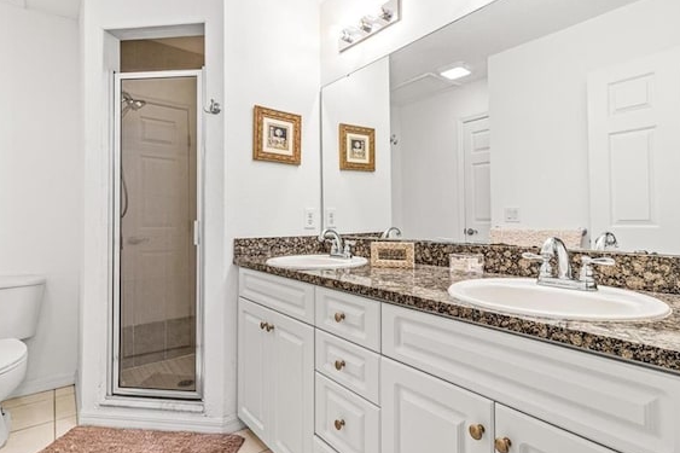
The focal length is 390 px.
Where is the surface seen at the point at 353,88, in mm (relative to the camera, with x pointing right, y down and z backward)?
(72, -748, -2126)

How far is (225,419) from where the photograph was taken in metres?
1.89

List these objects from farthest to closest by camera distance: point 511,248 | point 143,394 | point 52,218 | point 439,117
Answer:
point 52,218 > point 143,394 > point 439,117 > point 511,248

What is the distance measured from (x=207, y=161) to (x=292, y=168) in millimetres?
464

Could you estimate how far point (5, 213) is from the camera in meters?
2.28

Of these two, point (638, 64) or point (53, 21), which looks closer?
point (638, 64)

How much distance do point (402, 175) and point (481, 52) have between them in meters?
0.60

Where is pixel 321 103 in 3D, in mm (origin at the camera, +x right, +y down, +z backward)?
(-108, -729, -2313)

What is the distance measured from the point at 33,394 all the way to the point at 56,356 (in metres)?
0.23

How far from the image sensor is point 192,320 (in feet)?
6.71

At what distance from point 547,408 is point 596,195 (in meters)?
0.75

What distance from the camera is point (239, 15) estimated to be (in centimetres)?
200

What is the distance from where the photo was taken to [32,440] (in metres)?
1.82

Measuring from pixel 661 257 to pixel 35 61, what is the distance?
324 centimetres

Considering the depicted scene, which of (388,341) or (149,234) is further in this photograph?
(149,234)

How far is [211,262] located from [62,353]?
1.36m

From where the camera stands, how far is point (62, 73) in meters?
2.46

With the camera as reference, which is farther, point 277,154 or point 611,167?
point 277,154

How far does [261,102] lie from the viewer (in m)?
2.07

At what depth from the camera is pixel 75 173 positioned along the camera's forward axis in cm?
248

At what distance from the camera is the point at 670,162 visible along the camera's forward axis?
3.42 ft

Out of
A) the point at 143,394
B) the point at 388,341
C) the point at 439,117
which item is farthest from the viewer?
the point at 143,394

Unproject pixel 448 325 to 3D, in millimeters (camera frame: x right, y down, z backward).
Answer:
(256, 234, -913)
